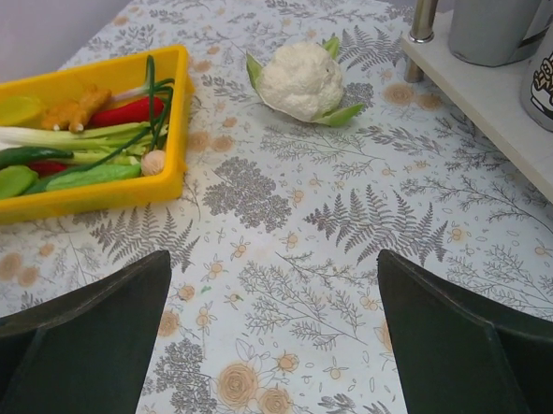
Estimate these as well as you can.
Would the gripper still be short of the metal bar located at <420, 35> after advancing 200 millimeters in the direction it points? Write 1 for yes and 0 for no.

1

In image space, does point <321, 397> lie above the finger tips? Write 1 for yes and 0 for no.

0

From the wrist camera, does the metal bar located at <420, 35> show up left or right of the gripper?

Right

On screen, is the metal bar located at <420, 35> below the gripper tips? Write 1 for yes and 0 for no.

0

